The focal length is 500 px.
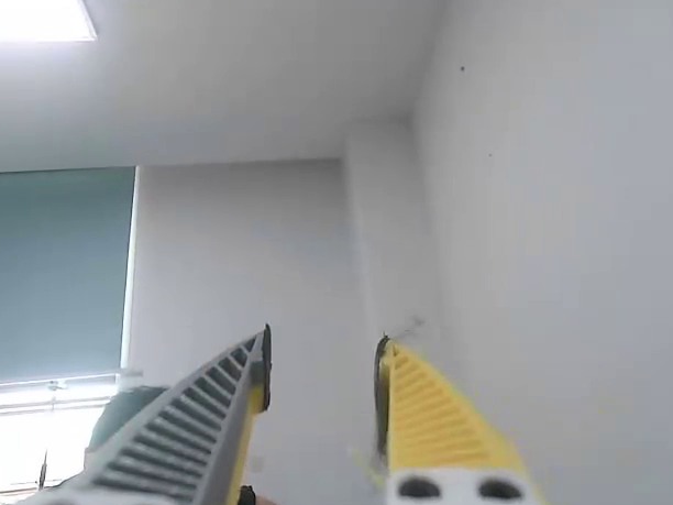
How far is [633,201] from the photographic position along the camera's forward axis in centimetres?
91.0

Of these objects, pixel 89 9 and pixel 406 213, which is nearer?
pixel 89 9

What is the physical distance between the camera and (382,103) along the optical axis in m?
1.945

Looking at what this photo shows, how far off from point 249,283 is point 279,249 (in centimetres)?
18.9

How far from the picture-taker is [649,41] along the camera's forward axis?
2.781ft

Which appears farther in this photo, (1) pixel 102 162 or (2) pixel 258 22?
(1) pixel 102 162

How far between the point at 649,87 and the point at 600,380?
557 mm

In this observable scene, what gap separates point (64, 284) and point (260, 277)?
2.719 feet

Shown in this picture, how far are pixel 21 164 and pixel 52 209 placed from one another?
9.16 inches

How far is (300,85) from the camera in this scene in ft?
5.920

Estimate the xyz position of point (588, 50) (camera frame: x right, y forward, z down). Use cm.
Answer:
(49.6, 100.0, -39.8)

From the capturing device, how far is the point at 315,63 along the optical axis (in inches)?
67.88

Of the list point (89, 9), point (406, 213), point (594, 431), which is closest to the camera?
point (594, 431)

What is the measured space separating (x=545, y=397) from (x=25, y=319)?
6.320 ft

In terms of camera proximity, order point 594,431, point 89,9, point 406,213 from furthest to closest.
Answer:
point 406,213 > point 89,9 > point 594,431

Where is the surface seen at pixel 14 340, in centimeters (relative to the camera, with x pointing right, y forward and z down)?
(-128.5, 196.9, 35.2)

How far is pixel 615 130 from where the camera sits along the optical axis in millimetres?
944

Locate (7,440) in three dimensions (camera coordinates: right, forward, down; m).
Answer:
(-1.238, 1.848, 0.707)

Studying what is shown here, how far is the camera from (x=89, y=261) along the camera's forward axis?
210.3 cm

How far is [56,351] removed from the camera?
6.421ft

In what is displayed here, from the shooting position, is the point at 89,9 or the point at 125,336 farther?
the point at 125,336

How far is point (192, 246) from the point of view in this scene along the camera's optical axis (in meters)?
2.063

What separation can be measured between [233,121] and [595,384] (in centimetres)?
150.6
